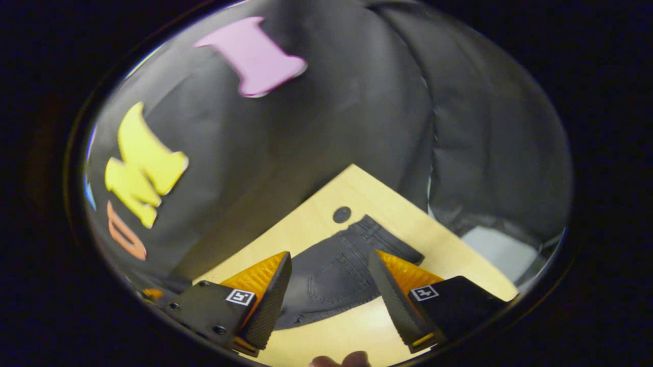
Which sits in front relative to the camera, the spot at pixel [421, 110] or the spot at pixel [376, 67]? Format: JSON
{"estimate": "spot at pixel [376, 67]"}
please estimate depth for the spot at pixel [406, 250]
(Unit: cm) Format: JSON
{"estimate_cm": 27.2}
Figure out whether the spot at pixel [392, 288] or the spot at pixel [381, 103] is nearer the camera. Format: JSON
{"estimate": "spot at pixel [392, 288]"}
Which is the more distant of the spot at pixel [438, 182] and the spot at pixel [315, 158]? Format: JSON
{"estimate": "spot at pixel [438, 182]"}
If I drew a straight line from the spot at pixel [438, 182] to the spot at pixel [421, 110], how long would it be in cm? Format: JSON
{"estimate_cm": 47.2}
